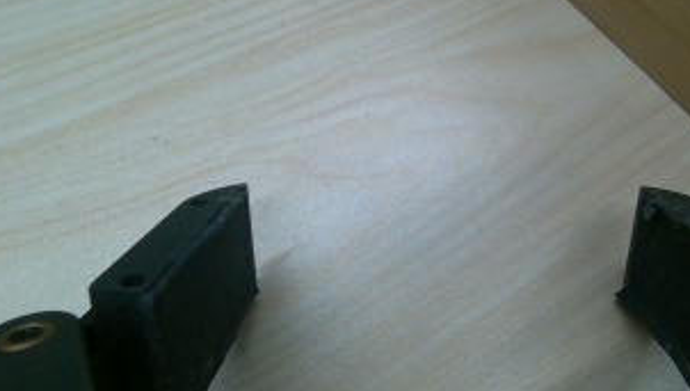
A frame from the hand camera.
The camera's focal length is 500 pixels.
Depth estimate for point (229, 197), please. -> roughly 89 millimetres
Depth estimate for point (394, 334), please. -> roughly 97 millimetres
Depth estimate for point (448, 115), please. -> roughly 121 millimetres
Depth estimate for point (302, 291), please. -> roughly 104 millimetres
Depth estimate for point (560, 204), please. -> roughly 106 millimetres
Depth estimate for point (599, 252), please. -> roughly 100 millimetres
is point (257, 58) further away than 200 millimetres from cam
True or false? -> false
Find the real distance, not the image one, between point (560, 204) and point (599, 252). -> roughly 13 millimetres
